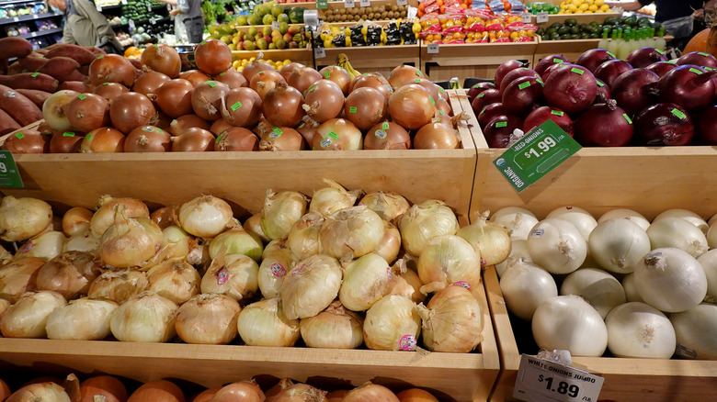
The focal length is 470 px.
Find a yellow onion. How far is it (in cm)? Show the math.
Location: (81, 320)
Opposite edges: (45, 328), (116, 308)
Size in pixels = sqrt((116 - 45)^2 + (328 - 308)^2) = 74 px
Real size ≈ 9.2 cm
Distance = focal length * real size / size in pixels = 470 * 9.2 / 74 = 58.4 cm
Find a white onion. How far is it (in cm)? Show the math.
Location: (570, 327)
Opposite edges: (533, 314), (607, 340)
Size in pixels = sqrt((607 - 533)^2 + (340 - 314)^2) = 78 px
Real size ≈ 9.0 cm
Distance = focal length * real size / size in pixels = 470 * 9.0 / 78 = 54.2 cm
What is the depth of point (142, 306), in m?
0.574
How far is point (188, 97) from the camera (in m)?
0.846
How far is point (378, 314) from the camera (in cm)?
53.5
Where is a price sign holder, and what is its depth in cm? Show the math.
Location: (536, 155)
Opposite edges: (504, 175), (568, 135)
Size in pixels = sqrt((568 - 504)^2 + (175 - 135)^2) = 75 px
Real size ≈ 10.6 cm
Distance = focal length * real size / size in pixels = 470 * 10.6 / 75 = 66.4 cm
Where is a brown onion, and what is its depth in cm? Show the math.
Location: (131, 111)
Opposite edges: (109, 117), (153, 106)
Size in pixels = sqrt((153 - 109)^2 + (117 - 106)^2) = 45 px
Real size ≈ 7.8 cm
Distance = focal length * real size / size in pixels = 470 * 7.8 / 45 = 81.5 cm
